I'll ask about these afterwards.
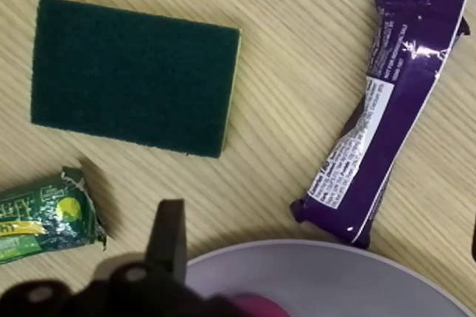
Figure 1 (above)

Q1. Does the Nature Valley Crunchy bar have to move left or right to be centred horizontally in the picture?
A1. right

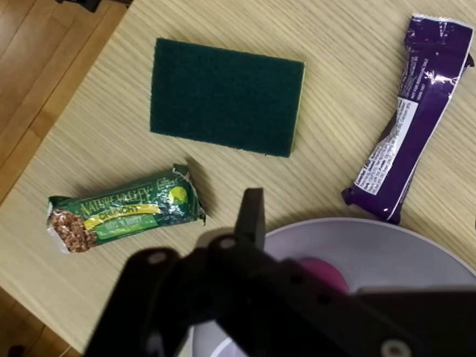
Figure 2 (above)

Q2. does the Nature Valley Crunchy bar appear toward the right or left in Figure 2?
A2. left

